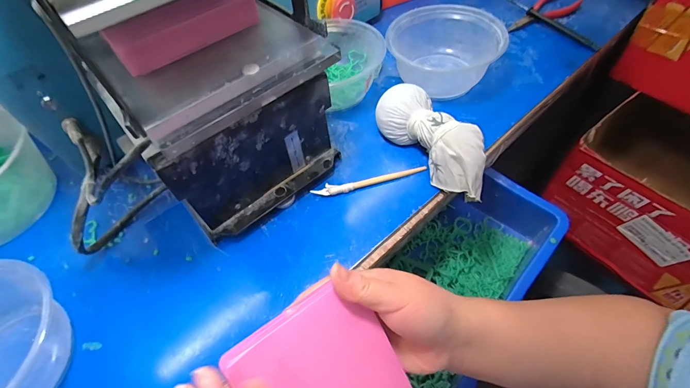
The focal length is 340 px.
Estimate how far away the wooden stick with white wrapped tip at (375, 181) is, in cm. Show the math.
Edges: (309, 191), (426, 169)
Real size ~ 12.3 cm
Apparent size = sqrt((426 - 309)**2 + (191 - 169)**2) = 119 px
Distance from the camera = focal length * real size / apparent size = 340 * 12.3 / 119 = 35.1 cm
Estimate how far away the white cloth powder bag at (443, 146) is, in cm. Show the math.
Edges: (376, 104), (482, 176)
Real size ~ 13.3 cm
Apparent size = sqrt((482 - 376)**2 + (176 - 104)**2) = 128 px
Distance from the camera = focal length * real size / apparent size = 340 * 13.3 / 128 = 35.3 cm
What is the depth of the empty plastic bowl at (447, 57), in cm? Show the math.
Edges: (386, 39), (509, 39)
Real size ~ 15.4 cm
Apparent size = 509 - 386 = 123 px
Distance from the camera = focal length * real size / apparent size = 340 * 15.4 / 123 = 42.6 cm
